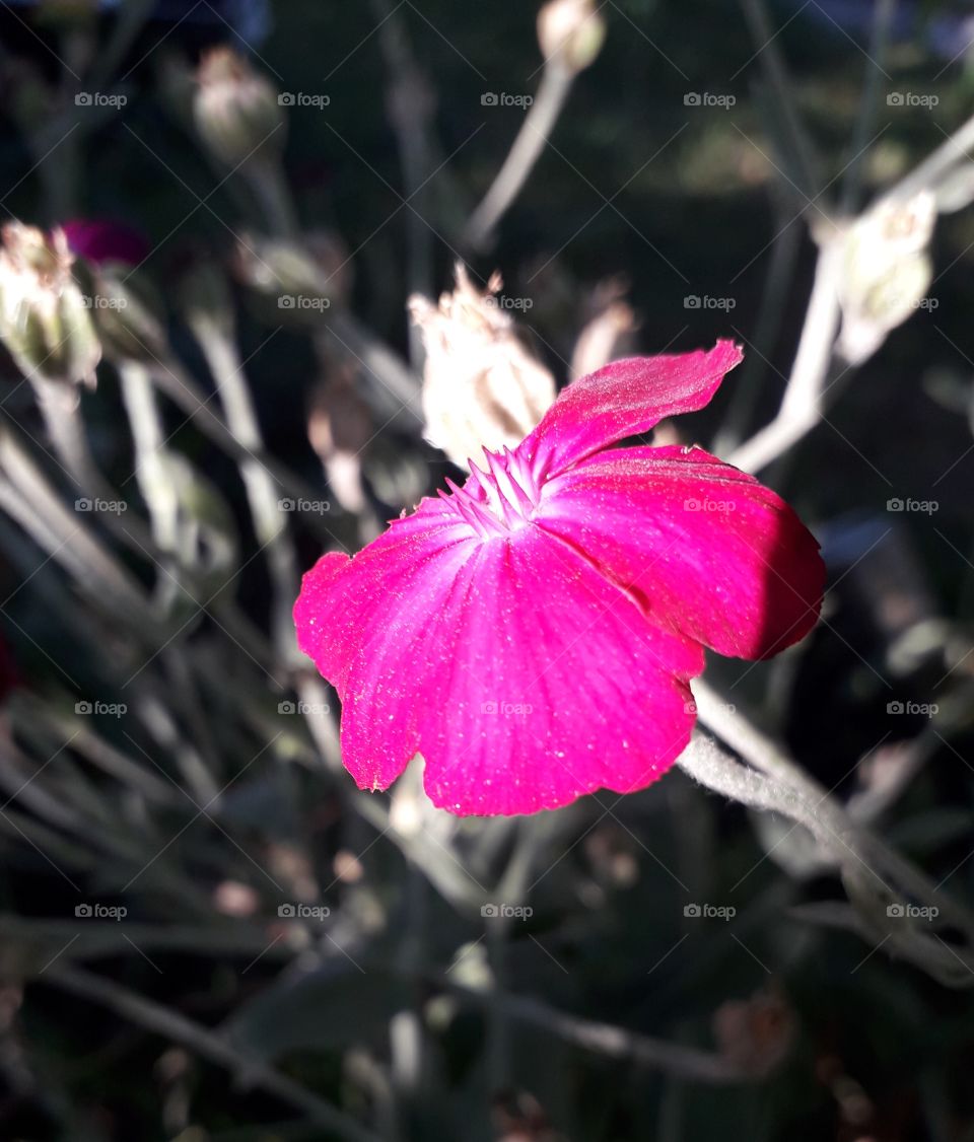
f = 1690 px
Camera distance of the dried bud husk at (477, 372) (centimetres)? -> 10.6
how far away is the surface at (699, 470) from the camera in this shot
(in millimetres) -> 96
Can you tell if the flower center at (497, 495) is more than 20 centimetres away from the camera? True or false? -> False
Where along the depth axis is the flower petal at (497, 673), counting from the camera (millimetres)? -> 91
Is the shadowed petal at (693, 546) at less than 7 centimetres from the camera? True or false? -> False
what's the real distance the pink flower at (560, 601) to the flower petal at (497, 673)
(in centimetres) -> 0.5
